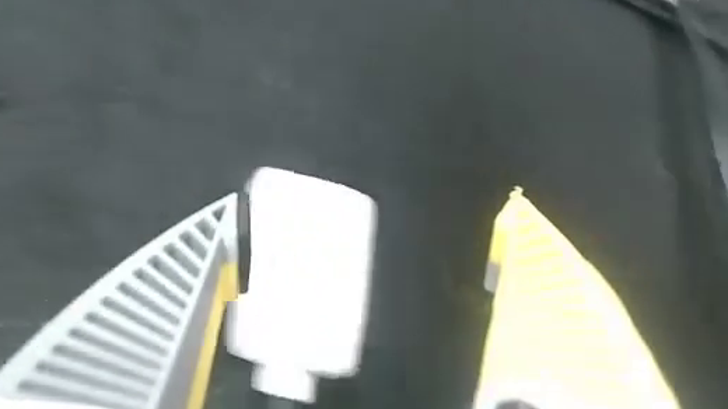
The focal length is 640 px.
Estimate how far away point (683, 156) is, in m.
0.234
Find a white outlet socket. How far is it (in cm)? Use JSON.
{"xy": [301, 276], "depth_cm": 16.9}
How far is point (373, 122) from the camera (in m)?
0.209
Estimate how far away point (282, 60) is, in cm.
20.8
